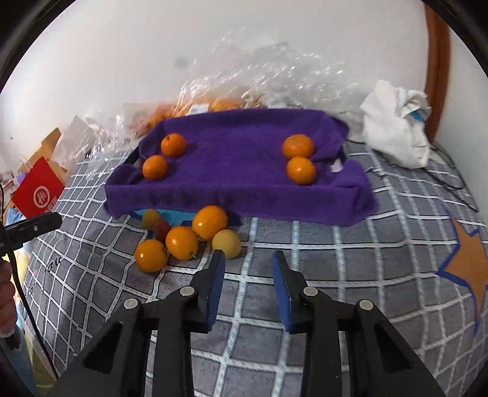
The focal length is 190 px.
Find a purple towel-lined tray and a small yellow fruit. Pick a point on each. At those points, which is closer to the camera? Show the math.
Purple towel-lined tray: pixel (232, 164), depth ≈ 25.5 cm
Small yellow fruit: pixel (226, 240), depth ≈ 16.3 cm
Comparison: 16.3 < 25.5
Closer: small yellow fruit
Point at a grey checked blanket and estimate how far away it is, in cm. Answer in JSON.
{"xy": [385, 259], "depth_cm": 14.1}
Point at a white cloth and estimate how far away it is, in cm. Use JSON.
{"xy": [395, 113], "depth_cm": 19.8}
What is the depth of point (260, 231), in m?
0.188
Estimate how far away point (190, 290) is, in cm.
7.3
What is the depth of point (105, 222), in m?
0.219
